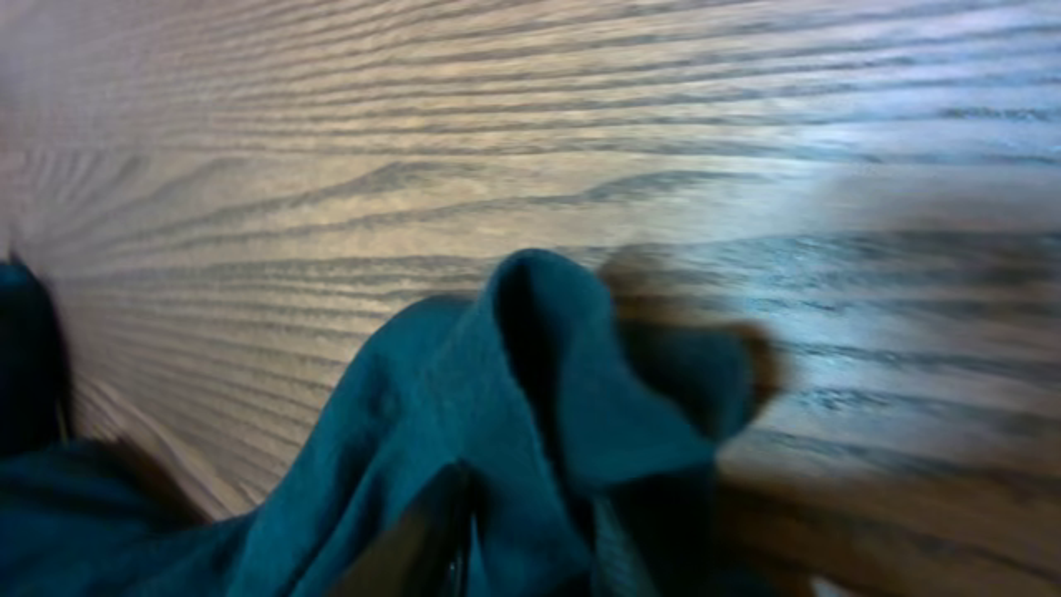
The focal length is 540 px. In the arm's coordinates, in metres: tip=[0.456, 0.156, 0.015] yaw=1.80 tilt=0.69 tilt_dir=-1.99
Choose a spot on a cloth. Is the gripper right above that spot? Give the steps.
Cloth: at (627, 417)
Where the gripper would land: (587, 456)
Error right in the image ≈ 0.012 m
Error up in the image ≈ 0.013 m
Image right, in the arm's axes = (cos(yaw), sin(yaw)) = (cos(1.80), sin(1.80)) = (-0.227, 0.974)
Image up, in the arm's axes = (-sin(yaw), cos(yaw)) = (-0.974, -0.227)
Move = error right × image right + error up × image up = 0.012 × (-0.227, 0.974) + 0.013 × (-0.974, -0.227) = (-0.015, 0.009) m
Goal = tip + move = (0.456, 0.156) + (-0.015, 0.009) = (0.441, 0.165) m
Distance to move = √((-0.015)² + 0.009²) = 0.017 m
Lined up (within 0.02 m)? 0.017 < 0.02, so yes
